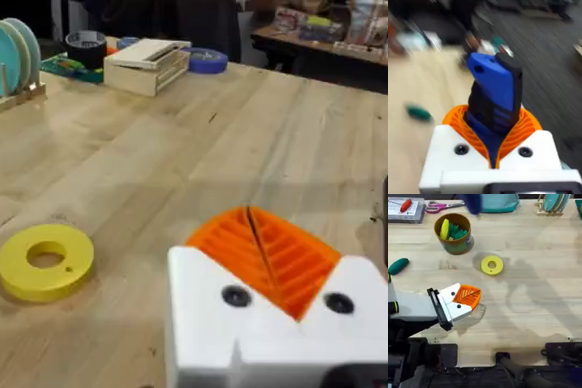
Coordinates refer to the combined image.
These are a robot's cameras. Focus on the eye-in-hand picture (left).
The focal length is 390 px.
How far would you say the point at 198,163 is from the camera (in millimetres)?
557

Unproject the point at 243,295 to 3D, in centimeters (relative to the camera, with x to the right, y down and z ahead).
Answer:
(1.4, 3.0, 11.7)

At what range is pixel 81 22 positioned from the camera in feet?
7.548

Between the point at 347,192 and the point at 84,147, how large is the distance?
1.200ft

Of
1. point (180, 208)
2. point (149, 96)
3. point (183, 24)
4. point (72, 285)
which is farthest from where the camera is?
point (183, 24)

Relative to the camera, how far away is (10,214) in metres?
0.421

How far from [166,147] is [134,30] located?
133.0 cm

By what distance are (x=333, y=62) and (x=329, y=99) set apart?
97.4 centimetres

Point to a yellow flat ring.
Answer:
[45, 259]

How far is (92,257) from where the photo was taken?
36.2cm

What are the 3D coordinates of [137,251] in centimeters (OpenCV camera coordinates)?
(-5.8, 5.9, 39.8)

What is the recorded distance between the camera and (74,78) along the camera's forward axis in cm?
78.6

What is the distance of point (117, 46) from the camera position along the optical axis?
3.086ft

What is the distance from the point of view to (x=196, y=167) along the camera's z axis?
1.798 feet

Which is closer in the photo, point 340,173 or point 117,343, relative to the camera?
point 117,343

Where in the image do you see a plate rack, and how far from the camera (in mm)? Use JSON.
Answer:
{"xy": [1, 105], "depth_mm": 626}

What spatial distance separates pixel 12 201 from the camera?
0.438 m

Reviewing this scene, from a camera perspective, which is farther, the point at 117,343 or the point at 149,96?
the point at 149,96
